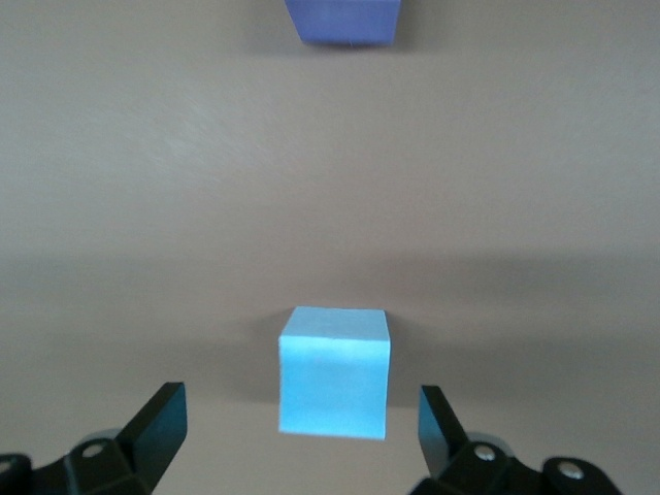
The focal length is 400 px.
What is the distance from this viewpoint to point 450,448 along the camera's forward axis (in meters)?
0.113

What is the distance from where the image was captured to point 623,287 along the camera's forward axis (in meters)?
0.261

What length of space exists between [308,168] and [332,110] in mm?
40

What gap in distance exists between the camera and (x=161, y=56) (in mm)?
260

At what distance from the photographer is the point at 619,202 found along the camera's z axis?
0.833 ft

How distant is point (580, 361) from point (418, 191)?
0.530 feet

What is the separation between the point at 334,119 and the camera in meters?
0.259

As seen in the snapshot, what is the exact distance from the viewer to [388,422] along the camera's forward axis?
287mm

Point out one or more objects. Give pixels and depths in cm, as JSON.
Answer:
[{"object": "small sky-blue matte cube", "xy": [335, 372], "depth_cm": 21.5}, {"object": "violet-purple matte cube", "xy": [345, 21], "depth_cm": 21.5}]

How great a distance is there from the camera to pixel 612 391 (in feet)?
0.892

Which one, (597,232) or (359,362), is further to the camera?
(597,232)

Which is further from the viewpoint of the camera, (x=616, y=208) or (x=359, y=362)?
(x=616, y=208)

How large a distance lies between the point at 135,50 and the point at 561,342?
34.6 cm

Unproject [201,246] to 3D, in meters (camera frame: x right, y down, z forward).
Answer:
(-0.091, -0.001, 0.277)

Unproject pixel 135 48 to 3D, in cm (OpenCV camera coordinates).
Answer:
(-13.0, -13.2, 26.1)

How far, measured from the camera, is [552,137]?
0.824ft

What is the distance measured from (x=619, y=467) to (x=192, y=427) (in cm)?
30.9
